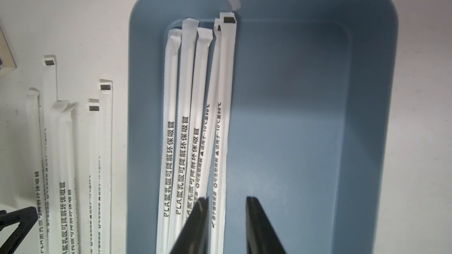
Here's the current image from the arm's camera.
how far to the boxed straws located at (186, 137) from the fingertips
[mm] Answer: 92
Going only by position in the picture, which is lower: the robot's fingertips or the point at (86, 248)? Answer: the point at (86, 248)
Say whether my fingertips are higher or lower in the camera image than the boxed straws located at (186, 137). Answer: lower
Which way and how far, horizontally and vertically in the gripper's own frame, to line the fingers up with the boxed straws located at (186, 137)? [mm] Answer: left: 35 and down: 21
